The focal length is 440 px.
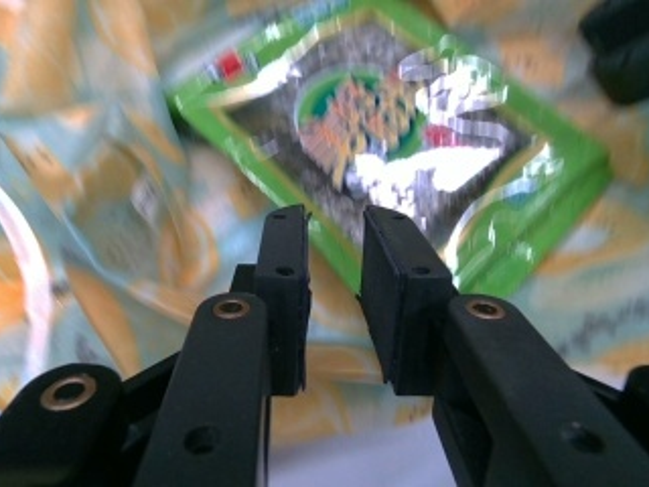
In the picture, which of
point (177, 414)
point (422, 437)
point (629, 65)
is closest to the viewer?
point (177, 414)

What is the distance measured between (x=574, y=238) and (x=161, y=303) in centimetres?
13.9

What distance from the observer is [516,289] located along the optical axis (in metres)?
0.146

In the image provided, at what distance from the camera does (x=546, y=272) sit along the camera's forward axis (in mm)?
152

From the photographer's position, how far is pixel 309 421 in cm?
11.5

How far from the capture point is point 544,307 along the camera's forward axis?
146 millimetres

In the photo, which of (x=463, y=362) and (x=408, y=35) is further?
(x=408, y=35)

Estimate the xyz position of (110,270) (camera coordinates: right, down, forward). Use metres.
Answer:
(-0.064, 0.008, 0.129)

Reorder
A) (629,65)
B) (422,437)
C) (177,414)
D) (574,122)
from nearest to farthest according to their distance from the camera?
(177,414)
(422,437)
(629,65)
(574,122)

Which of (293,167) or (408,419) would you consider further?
(293,167)

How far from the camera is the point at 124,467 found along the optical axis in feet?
0.195

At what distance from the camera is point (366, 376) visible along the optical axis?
0.372 ft

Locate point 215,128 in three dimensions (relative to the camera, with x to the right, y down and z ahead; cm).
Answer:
(-3.8, -4.0, 15.3)

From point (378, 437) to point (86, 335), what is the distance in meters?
0.079

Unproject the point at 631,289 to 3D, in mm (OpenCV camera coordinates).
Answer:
(100, 15, 146)

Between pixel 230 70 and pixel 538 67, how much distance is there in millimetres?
119

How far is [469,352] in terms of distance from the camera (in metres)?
0.068

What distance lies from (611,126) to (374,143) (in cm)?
8.8

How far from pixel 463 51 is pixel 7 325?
0.604 ft

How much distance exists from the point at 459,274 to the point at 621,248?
6.3cm

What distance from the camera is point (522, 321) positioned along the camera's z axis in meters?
0.074

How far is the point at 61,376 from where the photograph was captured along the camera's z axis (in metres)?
0.061

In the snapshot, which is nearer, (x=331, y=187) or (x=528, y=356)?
(x=528, y=356)
